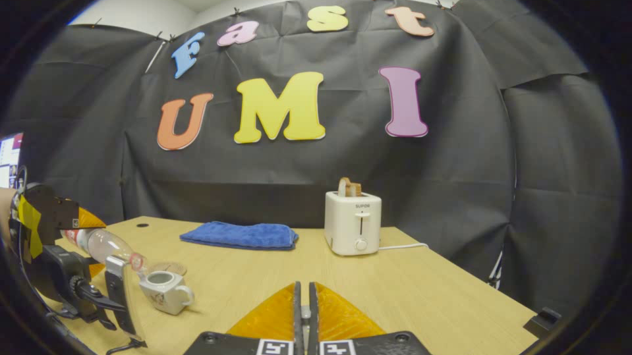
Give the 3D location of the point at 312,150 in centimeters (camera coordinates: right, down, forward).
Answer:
(-1.1, -10.6, 72.5)

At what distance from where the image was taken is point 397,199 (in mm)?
699

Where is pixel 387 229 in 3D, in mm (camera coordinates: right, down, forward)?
(264, 212, 716)

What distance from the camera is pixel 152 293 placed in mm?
176

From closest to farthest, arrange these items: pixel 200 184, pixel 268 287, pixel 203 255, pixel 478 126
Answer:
1. pixel 268 287
2. pixel 203 255
3. pixel 478 126
4. pixel 200 184

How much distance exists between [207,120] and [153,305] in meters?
0.829

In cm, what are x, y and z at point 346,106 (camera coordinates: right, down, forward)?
(10.8, -28.5, 70.1)

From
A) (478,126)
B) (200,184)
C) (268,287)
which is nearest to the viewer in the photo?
(268,287)

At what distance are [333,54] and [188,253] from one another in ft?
3.089

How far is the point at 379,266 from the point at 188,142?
89.3cm

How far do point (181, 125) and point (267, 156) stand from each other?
49.0 cm

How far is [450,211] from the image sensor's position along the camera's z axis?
627 mm

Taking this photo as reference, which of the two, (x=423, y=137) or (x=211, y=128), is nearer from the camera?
(x=423, y=137)

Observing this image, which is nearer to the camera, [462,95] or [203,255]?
[203,255]

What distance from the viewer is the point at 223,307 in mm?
244

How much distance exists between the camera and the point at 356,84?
0.695m

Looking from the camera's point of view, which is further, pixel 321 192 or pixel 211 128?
pixel 211 128

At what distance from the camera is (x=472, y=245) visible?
585 millimetres

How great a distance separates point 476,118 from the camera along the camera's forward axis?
1.881 ft

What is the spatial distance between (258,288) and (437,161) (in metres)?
0.674

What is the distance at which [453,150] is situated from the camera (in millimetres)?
611

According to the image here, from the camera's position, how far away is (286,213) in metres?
0.745

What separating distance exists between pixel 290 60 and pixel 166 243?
89.8cm
